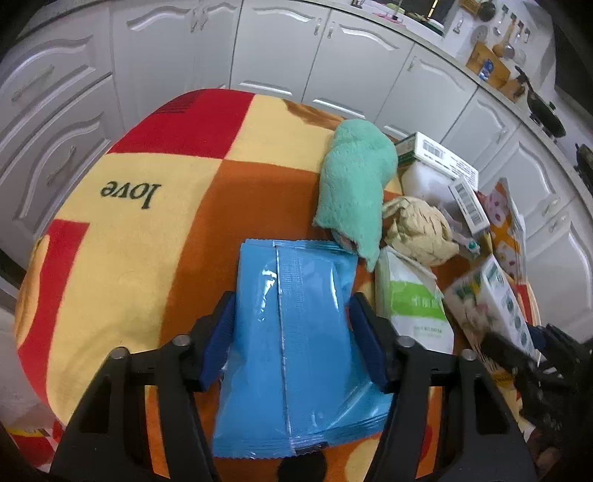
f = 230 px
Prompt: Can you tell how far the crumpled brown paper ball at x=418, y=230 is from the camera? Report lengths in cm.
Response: 13 cm.

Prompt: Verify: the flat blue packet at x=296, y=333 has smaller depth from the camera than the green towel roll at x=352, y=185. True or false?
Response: True.

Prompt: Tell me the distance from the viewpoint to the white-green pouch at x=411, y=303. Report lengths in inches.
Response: 5 in.

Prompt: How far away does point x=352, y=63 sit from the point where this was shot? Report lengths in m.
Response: 0.90 m.

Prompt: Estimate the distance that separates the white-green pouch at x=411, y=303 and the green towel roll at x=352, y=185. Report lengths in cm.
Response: 8 cm.

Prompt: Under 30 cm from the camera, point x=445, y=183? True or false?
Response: True.

